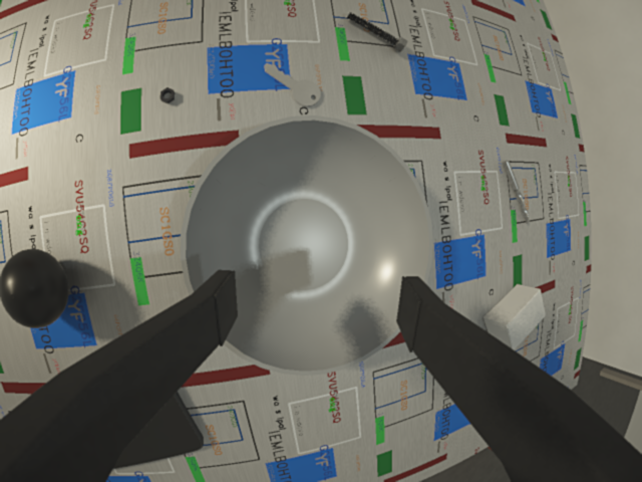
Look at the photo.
Estimate the distance from the camera to point (447, 113). Answer in m.

0.251 metres

How far away does the nut at (165, 92) sit from the point where this was shot? Answer in m.

0.186 metres

i need the depth for the block at (516, 315)
Answer in m.

0.246 metres

please estimate depth for point (173, 264)
Answer in m.

0.197 metres

Please report the distance between the lens and the ball at (34, 288). Answer in m.

0.131 metres

From where this photo was taken, how far away is the key at (297, 87)? Answer in m.

0.211 metres

how far away is the bolt at (378, 32) from the camera in this shot
Answer in m.

0.221 metres

